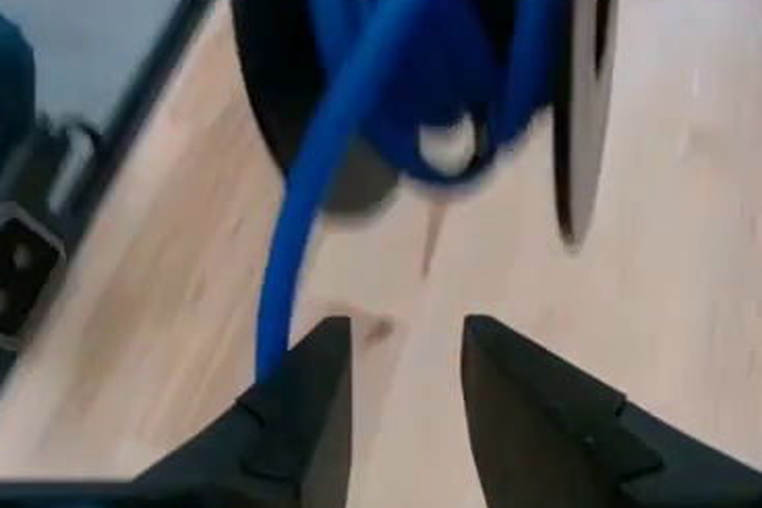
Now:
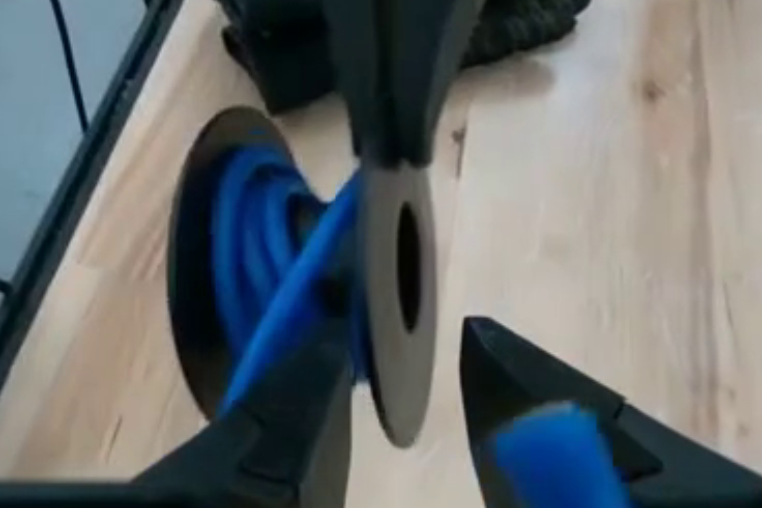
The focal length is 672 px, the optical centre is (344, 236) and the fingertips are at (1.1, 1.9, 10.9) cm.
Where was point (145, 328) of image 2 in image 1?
[238, 185]
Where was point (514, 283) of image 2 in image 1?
[655, 179]
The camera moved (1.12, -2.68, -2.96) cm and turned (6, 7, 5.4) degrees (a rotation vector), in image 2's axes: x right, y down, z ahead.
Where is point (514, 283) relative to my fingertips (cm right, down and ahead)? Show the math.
Same point in image 1: (655, 179)
Lens distortion: small
With the camera's turn undone = (655, 179) rotated by (-6, -7, -5.4) degrees = (556, 227)
Shift in y = 227 - 283 = -56 px
Pixels from centre = 227 - 236 = -9 px
Depth = (focal length * move down - pixels from centre * move ahead) / shift = (672 * (-2.68) - (-9) * (-2.96)) / (-56) = (-1800.96 - 26.64) / (-56) = -1827.6 / (-56) = 32.6 cm
Right of the camera = (x - centre x) * depth / focal length = (514 - 344) * 32.6 / 672 = 8.2 cm
Down from the camera = (y - centre y) * depth / focal length = (283 - 236) * 32.6 / 672 = 2.3 cm
Offset = (right, down, depth) - fingertips = (8.2, 2.3, 32.6) - (1.1, 1.9, 10.9) = (7.1, 0.4, 21.7) cm
Between the fingers? no
